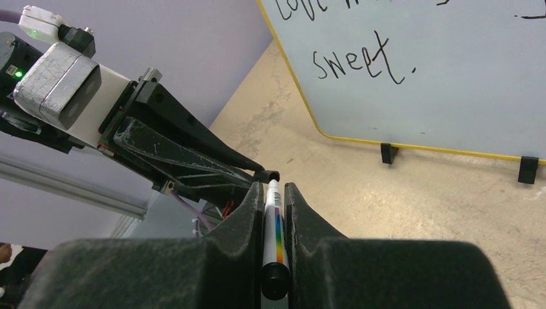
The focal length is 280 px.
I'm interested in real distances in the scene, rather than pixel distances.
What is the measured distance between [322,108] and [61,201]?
0.71 m

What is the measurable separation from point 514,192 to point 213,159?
0.32 metres

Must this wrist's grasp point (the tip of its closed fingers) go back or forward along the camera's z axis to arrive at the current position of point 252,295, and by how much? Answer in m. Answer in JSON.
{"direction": "back", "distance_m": 0.072}

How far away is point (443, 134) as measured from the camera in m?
0.32

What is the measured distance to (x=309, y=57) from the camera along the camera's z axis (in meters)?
0.37

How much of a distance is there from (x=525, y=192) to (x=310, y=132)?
0.32 meters

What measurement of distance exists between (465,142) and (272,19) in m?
0.28

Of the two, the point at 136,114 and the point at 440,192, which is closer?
the point at 136,114

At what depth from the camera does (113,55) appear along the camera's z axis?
62.4cm

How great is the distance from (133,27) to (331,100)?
502 mm

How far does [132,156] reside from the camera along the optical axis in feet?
0.72

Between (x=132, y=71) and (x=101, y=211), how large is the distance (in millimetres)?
401

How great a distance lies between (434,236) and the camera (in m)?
0.33

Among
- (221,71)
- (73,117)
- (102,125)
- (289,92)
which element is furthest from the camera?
(221,71)

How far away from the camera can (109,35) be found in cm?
60.4

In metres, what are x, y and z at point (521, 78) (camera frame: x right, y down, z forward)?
(0.206, -0.068, 0.234)

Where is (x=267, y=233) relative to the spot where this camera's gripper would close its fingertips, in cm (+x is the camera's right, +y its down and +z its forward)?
(-0.2, 0.2, -4.2)

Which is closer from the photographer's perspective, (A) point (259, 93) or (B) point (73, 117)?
(B) point (73, 117)

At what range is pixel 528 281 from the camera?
26.1 centimetres

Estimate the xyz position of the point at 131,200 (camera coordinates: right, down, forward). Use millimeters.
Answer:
(-414, 118, 780)

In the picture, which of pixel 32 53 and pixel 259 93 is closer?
pixel 32 53

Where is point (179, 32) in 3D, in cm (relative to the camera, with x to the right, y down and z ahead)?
(-23.8, -30.4, 67.1)

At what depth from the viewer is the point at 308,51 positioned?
1.200ft

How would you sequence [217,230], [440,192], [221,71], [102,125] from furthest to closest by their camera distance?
1. [221,71]
2. [440,192]
3. [102,125]
4. [217,230]

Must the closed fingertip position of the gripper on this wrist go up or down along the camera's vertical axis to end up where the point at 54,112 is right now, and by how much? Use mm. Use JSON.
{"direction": "up", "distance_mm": 52}

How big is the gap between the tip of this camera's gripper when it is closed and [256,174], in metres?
0.12

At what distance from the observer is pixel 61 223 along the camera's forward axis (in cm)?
73.8
